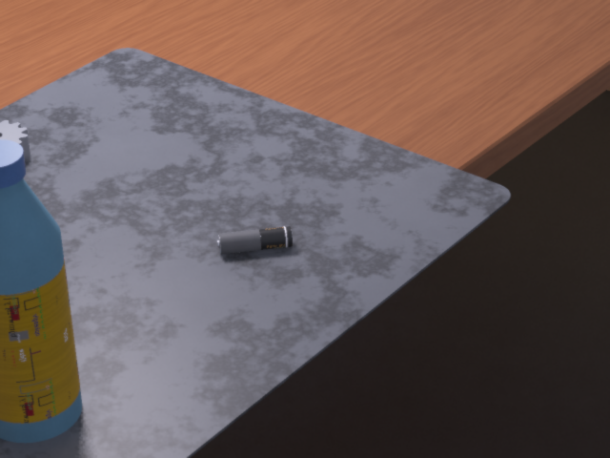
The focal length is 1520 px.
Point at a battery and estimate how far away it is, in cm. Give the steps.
Location: (254, 239)
Edge pixels: (217, 244), (292, 236)
Size in the image = √((292 - 217)² + (244 - 236)²) = 75 px
True size ≈ 5.2 cm
Distance from the camera = focal length · true size / size in the image = 1520 · 5.2 / 75 = 105.4 cm
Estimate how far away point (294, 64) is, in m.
1.287
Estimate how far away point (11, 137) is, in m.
1.142
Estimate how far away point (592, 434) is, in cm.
180.2
